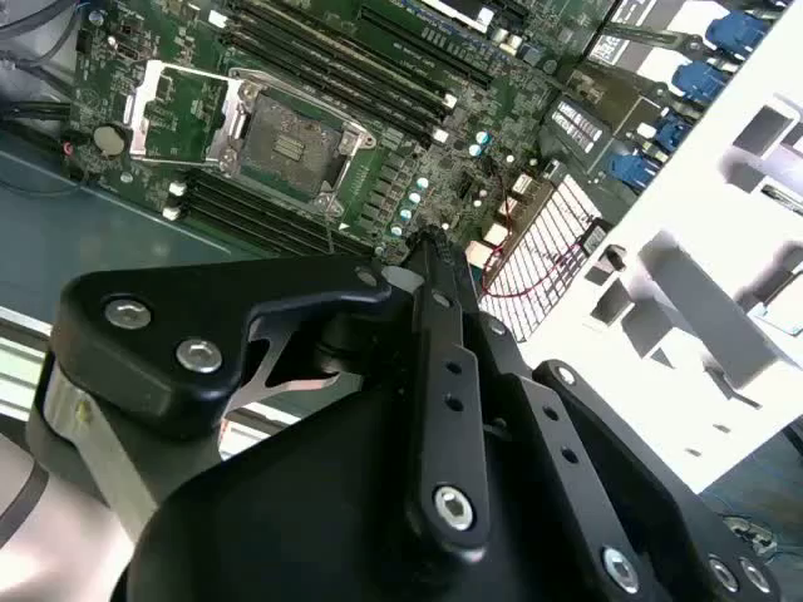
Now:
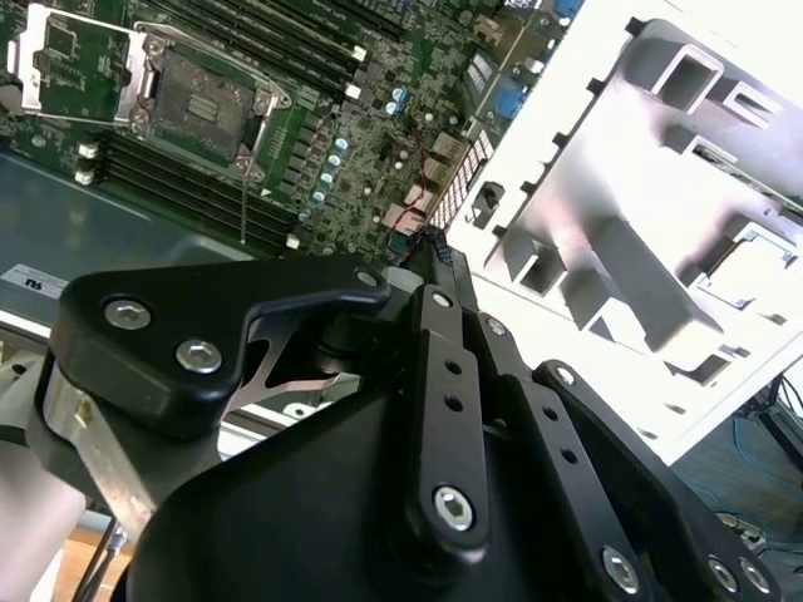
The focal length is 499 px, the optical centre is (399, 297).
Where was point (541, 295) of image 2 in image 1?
[606, 325]
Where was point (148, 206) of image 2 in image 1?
[227, 238]
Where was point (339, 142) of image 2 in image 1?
[421, 181]
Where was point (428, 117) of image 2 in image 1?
[509, 158]
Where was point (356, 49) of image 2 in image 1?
[448, 97]
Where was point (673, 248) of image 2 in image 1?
[730, 279]
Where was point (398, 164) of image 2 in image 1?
[477, 202]
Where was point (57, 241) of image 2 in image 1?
hidden
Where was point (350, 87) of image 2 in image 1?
[438, 131]
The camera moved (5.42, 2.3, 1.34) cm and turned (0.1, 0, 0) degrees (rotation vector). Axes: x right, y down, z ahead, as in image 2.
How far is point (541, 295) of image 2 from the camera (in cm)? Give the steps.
In image 1: (606, 325)
Lens distortion: small
Corrected for the turn = (606, 325) rotated by (-0.1, 0, 0) degrees = (606, 326)
Parallax in x = 606 − 541 = 65 px
Pixels from centre = 606 − 399 = 207 px
Depth = (focal length × move right − pixels from centre × move ahead) / parallax = (499 × 5.42 − 207 × 1.34) / 65 = (2704.58 − 277.38) / 65 = 2427.2 / 65 = 37.3 cm
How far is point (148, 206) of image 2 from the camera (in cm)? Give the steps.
In image 1: (227, 238)
Lens distortion: small
Corrected for the turn = (227, 238) rotated by (-0.1, 0, 0) degrees = (227, 239)
Parallax in x = 227 − 148 = 79 px
Pixels from centre = 227 − 399 = -172 px
Depth = (focal length × move right − pixels from centre × move ahead) / parallax = (499 × 5.42 − (-172) × 1.34) / 79 = (2704.58 − (-230.48)) / 79 = 2935.06 / 79 = 37.2 cm
